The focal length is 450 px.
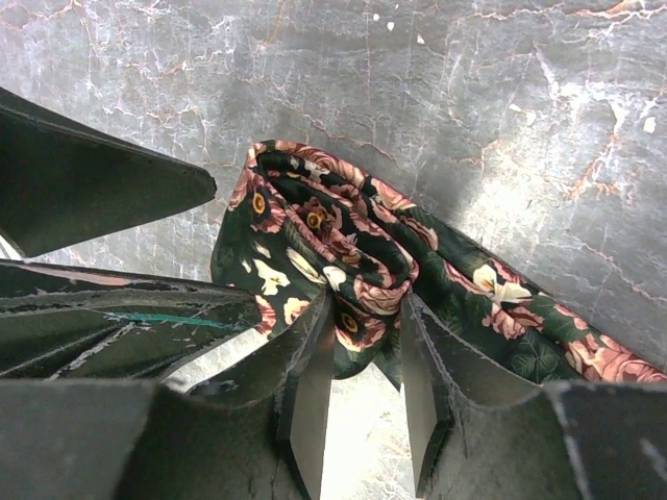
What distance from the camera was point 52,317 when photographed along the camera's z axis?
0.11 metres

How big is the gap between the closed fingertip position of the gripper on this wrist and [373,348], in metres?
0.01

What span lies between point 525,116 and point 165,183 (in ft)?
0.44

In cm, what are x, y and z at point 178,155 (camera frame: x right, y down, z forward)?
(-8.0, -4.9, 24.4)

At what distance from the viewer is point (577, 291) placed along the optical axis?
5.02 inches

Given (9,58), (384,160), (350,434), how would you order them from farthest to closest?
(9,58) → (350,434) → (384,160)

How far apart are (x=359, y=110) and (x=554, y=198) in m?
0.08

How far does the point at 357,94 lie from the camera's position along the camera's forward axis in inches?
6.63

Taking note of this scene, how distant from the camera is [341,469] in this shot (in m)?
0.20

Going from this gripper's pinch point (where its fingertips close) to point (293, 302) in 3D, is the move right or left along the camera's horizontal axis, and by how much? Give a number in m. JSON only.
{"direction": "left", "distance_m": 0.024}

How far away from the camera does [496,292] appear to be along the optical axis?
0.447 feet

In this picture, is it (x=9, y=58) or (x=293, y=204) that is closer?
(x=293, y=204)

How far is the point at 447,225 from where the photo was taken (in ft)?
0.50

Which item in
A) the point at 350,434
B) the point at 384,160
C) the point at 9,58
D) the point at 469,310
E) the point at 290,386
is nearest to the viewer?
the point at 290,386

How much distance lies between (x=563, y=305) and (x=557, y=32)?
79 mm

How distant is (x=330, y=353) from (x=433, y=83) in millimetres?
94

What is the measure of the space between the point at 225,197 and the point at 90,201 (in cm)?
6.3

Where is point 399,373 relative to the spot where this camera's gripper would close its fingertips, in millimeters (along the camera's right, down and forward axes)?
(13, 29, 17)

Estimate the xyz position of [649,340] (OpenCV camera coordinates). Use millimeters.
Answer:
(88, 25, 117)

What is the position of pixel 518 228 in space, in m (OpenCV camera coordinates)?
(0.058, -0.007, 0.137)

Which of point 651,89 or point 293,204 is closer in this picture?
point 651,89

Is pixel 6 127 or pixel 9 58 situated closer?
pixel 6 127

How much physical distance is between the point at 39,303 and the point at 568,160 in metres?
0.14

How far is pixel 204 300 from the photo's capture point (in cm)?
12.8

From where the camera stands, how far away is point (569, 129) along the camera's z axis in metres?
0.12

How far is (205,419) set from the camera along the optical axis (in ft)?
0.14

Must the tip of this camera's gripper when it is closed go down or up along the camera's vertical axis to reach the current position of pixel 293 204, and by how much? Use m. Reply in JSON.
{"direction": "up", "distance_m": 0.033}
